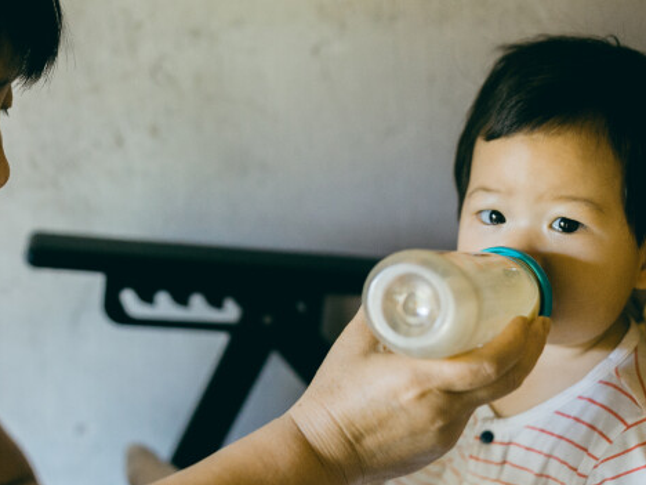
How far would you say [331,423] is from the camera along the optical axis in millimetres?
629

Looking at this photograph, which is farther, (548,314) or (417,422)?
(548,314)

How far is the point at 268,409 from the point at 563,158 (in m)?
0.63

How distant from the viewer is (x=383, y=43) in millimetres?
1161

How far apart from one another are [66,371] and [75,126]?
1.16 feet

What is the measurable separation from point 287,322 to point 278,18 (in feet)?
1.17

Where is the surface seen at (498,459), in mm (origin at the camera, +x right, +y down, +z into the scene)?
(176, 217, 935)

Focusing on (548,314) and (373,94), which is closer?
(548,314)

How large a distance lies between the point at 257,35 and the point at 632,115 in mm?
453

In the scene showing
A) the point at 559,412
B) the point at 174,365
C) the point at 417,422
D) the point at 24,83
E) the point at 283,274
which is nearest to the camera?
the point at 417,422

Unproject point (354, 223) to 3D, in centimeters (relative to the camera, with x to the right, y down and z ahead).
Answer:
(4, -2, 125)

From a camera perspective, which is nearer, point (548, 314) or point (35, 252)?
point (548, 314)

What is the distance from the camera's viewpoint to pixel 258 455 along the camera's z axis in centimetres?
61

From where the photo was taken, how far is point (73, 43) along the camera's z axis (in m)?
1.10

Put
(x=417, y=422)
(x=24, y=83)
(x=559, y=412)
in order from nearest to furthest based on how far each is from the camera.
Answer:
1. (x=417, y=422)
2. (x=24, y=83)
3. (x=559, y=412)

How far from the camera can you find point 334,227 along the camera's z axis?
1252 millimetres

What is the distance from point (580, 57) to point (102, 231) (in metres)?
0.62

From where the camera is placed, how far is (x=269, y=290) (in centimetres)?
108

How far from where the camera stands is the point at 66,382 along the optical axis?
130cm

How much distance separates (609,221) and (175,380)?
26.5 inches

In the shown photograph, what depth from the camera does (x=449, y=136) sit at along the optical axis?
122 cm

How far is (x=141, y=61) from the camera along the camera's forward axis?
3.71 ft

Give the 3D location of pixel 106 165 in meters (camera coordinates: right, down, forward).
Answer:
(-0.27, -0.10, 1.17)
